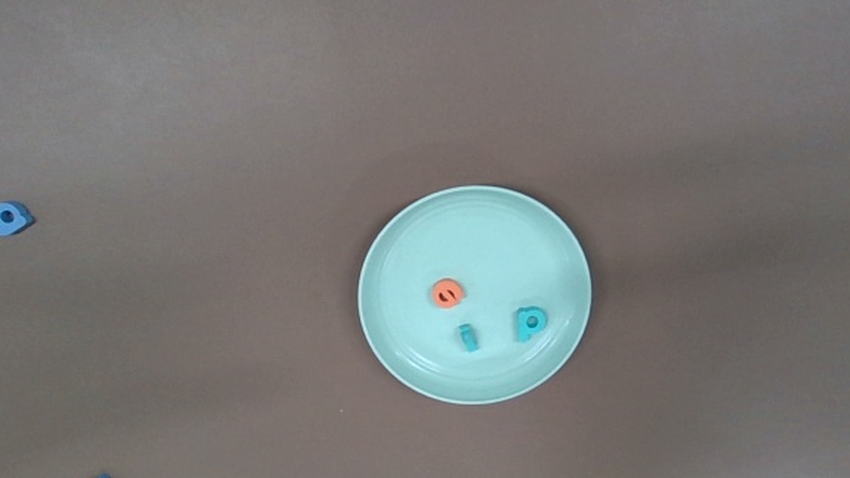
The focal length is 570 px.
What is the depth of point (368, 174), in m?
0.470
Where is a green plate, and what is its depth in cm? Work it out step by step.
Position in the image: (477, 240)
Edge pixels: (358, 294), (591, 294)
Size in the image = 591 - 358 = 233 px
True size: about 19.9 cm
Depth = focal length * true size / size in the image = 570 * 19.9 / 233 = 48.7 cm
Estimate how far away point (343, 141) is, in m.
0.461
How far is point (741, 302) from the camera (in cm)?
51.3
